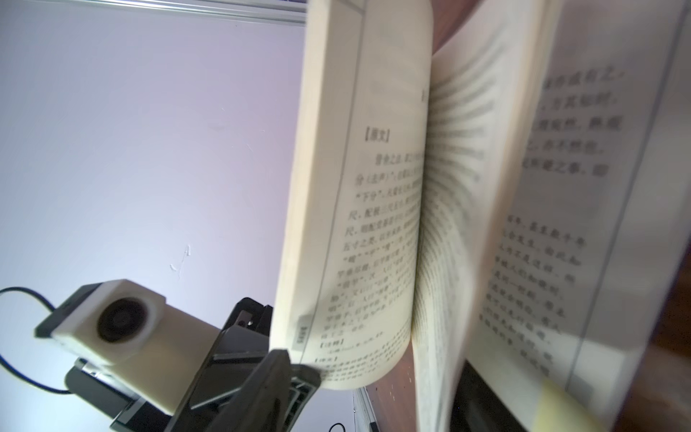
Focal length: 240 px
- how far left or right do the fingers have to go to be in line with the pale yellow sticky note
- 73 mm to the right, more or less.
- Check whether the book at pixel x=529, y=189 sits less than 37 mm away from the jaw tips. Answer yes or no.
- no
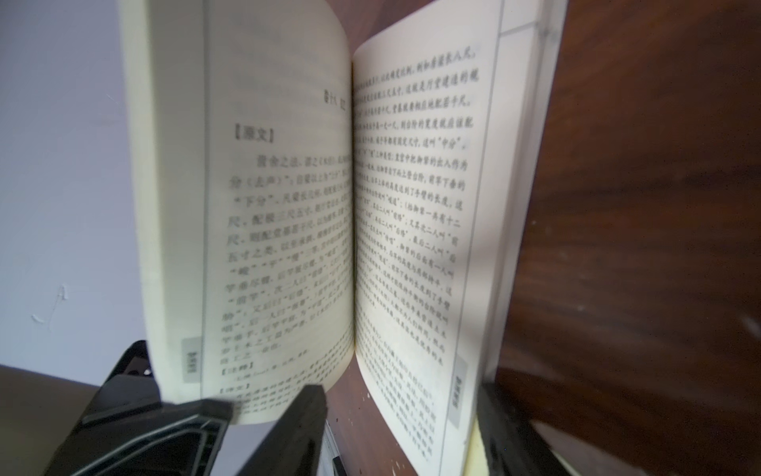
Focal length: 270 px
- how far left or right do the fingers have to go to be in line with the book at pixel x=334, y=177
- 31 mm to the left, more or less.
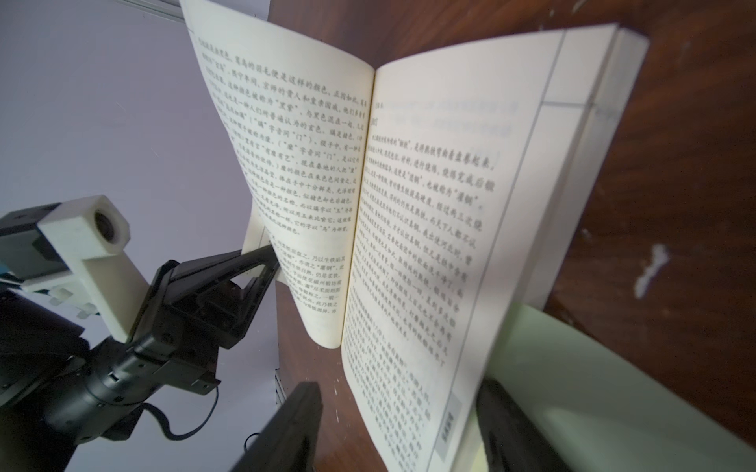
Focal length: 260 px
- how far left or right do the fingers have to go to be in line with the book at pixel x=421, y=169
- 12 mm to the right, more or less.
